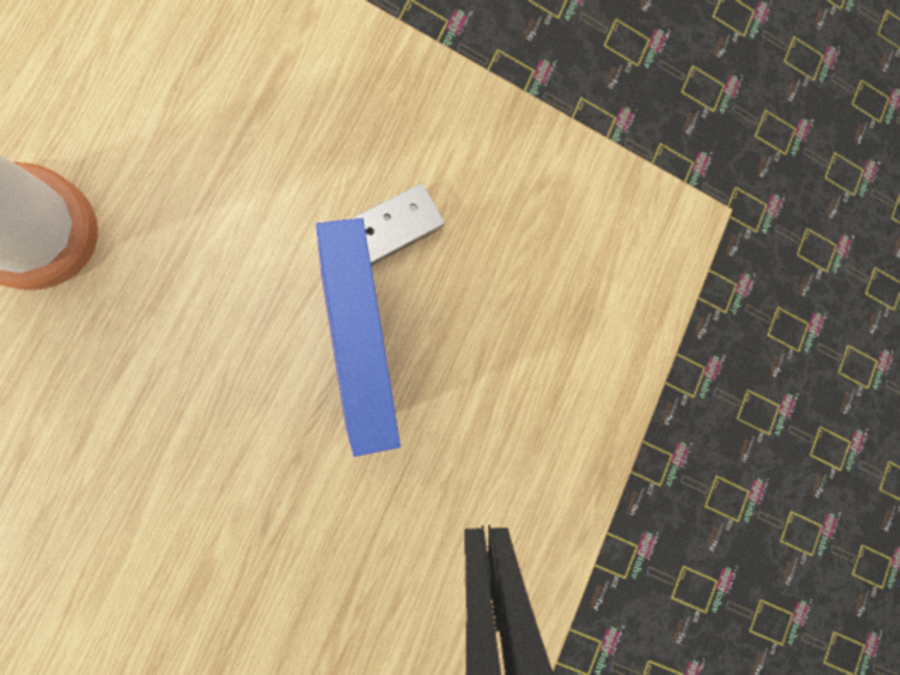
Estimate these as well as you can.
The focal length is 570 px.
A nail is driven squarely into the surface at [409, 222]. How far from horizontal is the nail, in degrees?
about 90 degrees
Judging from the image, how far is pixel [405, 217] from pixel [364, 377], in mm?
about 193 mm
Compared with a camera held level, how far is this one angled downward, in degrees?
about 78 degrees
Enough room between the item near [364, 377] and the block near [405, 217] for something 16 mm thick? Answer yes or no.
no
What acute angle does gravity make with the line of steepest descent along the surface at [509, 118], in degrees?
about 90 degrees
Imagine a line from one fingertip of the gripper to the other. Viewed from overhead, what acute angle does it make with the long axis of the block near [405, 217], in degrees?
about 29 degrees
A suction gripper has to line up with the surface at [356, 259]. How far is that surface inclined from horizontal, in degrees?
about 0 degrees
